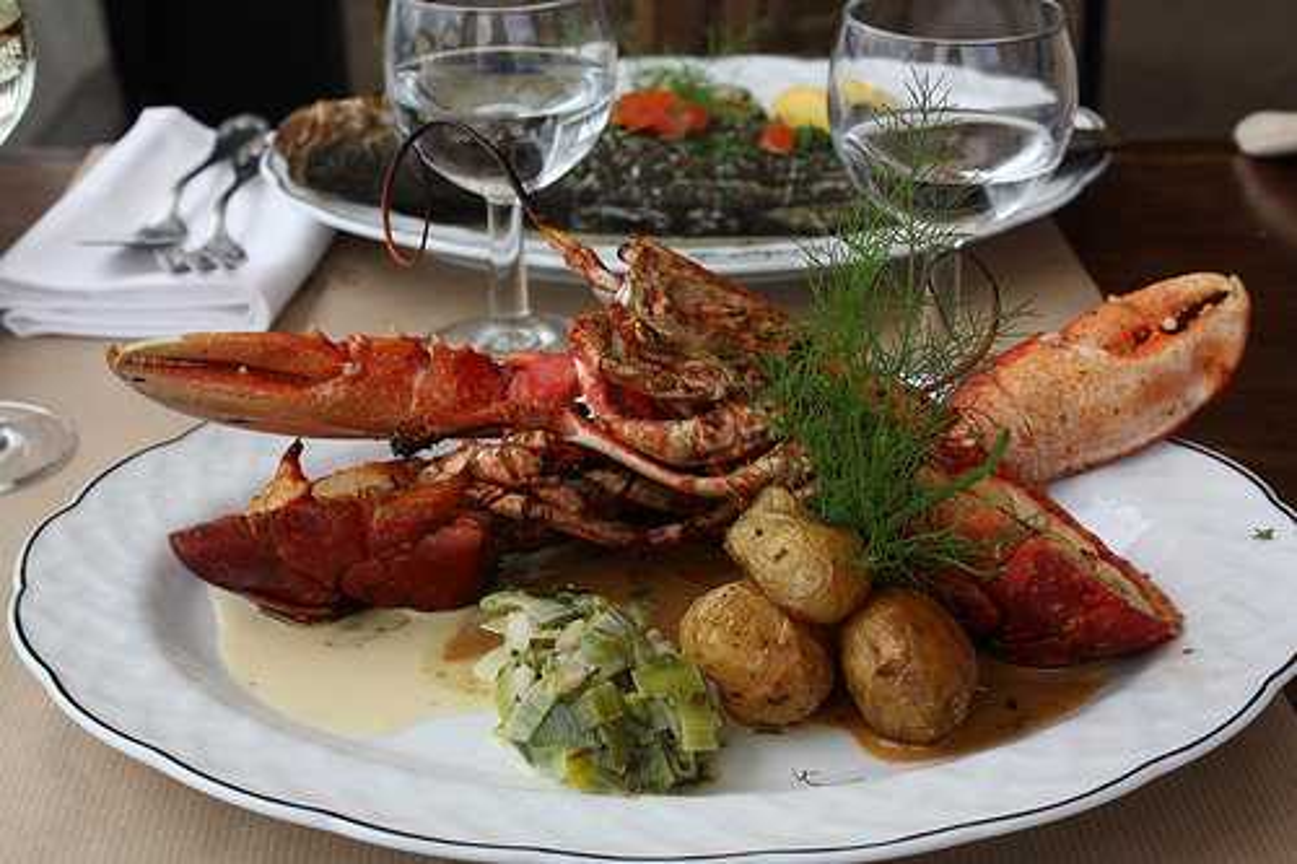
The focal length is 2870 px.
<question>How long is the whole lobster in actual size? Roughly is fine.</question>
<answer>303 mm.</answer>
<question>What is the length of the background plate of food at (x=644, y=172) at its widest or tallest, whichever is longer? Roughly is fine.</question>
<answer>308 mm.</answer>
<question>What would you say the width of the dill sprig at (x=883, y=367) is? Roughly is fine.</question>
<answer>55 mm.</answer>
